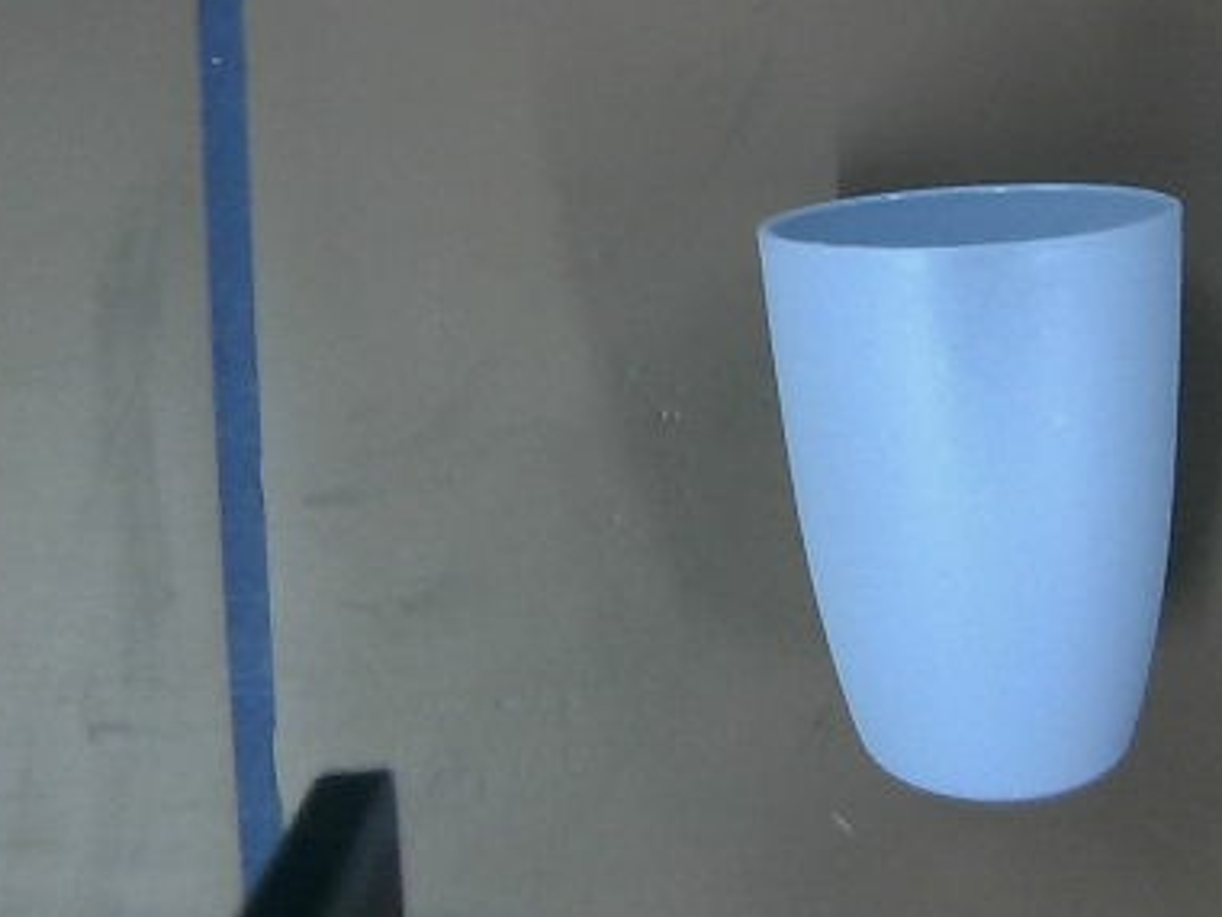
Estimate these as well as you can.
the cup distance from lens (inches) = 9.9
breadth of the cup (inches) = 2.7
